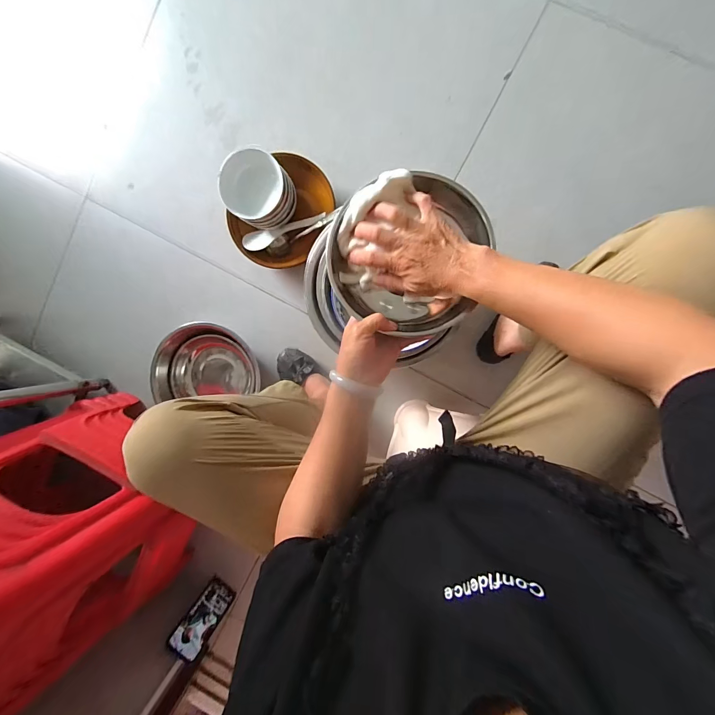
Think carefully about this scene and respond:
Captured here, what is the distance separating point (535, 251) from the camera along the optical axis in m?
0.742

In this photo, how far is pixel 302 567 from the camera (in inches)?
12.78

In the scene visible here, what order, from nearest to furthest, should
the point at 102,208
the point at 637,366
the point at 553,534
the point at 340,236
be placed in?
the point at 553,534 → the point at 637,366 → the point at 340,236 → the point at 102,208

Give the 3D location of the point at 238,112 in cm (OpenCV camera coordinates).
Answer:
(-27.9, -57.7, 80.0)

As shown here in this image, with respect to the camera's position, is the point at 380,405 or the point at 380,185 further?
the point at 380,405

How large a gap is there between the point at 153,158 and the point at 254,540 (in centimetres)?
90.5

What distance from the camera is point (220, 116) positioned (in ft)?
2.640

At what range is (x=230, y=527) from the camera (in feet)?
1.479

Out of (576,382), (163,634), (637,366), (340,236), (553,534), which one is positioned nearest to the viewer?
(553,534)

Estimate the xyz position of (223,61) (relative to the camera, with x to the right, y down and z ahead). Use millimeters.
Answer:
(-317, -699, 803)

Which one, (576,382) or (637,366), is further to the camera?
(576,382)

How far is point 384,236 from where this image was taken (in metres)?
0.408

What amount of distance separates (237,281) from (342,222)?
50.4 centimetres

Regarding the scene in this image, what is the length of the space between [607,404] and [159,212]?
1018 mm

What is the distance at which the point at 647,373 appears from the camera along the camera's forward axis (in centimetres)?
28.0

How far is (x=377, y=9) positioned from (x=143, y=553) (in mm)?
1229

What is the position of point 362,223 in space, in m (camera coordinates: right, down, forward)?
(0.006, -0.172, 0.434)

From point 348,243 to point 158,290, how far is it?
2.494 feet

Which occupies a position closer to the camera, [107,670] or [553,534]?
[553,534]

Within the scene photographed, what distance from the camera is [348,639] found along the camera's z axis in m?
0.243

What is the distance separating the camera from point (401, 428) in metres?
0.750

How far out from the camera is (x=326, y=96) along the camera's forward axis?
775mm

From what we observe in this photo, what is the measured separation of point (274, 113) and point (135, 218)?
0.451 m
